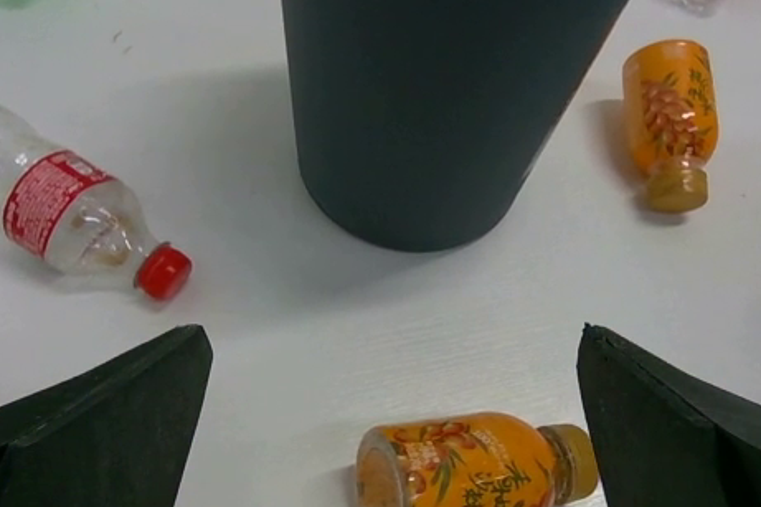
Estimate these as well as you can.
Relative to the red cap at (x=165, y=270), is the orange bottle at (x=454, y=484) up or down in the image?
down

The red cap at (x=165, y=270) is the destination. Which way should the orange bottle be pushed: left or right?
left

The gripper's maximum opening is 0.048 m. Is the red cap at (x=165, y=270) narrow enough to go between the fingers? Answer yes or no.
yes

